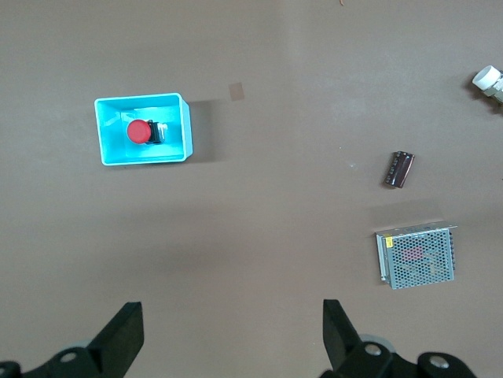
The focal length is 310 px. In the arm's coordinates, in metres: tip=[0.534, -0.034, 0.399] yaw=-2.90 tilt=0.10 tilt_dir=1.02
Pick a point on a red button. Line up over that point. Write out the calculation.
Red button: at (138, 129)
Going straight down, the gripper lands at: (264, 190)
Error right in the image ≈ -0.195 m
Error up in the image ≈ 0.114 m
Image right, in the arm's axes = (cos(yaw), sin(yaw)) = (cos(-2.90), sin(-2.90)) = (-0.971, -0.239)
Image up, in the arm's axes = (-sin(yaw), cos(yaw)) = (0.239, -0.971)
Move = error right · image right + error up · image up = -0.195 · (-0.971, -0.239) + 0.114 · (0.239, -0.971) = (0.217, -0.064) m
Goal = tip + move = (0.534, -0.034) + (0.217, -0.064) = (0.751, -0.098) m
Length of the move = √(0.217² + (-0.064)²) = 0.226 m
Lined up before the move (within 0.02 m)? 0.226 ≥ 0.02, so no
